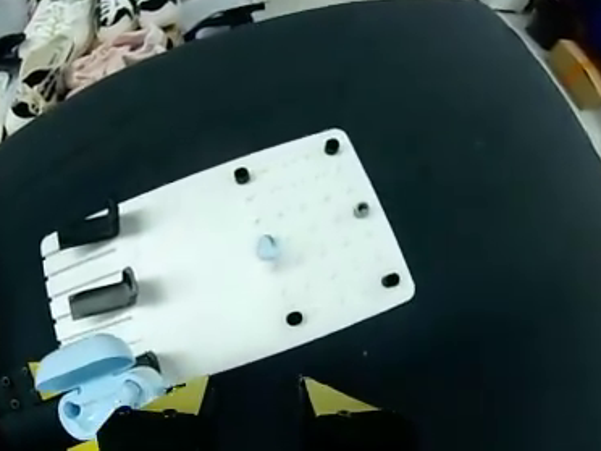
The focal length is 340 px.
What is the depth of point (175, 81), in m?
0.319
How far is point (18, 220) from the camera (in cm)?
29.7
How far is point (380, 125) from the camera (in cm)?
29.3
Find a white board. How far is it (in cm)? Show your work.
Pixel: (212, 307)
Edge pixels: (185, 177), (253, 359)
Apparent size = sqrt((253 - 185)^2 + (359 - 177)^2) = 194 px
Physical size: about 15.9 cm
Depth = focal length * physical size / apparent size = 340 * 15.9 / 194 = 27.9 cm
